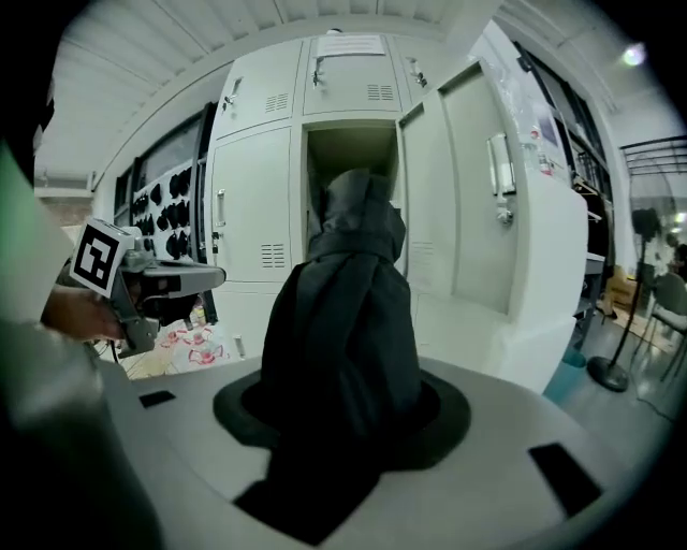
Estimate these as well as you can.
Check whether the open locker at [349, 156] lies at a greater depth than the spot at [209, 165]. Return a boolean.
true

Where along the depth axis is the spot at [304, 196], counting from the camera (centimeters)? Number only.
37.7

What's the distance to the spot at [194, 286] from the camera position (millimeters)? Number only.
155

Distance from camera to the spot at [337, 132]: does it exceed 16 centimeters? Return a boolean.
true

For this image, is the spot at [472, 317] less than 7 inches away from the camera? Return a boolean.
false

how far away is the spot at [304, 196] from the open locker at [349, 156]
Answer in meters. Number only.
0.325

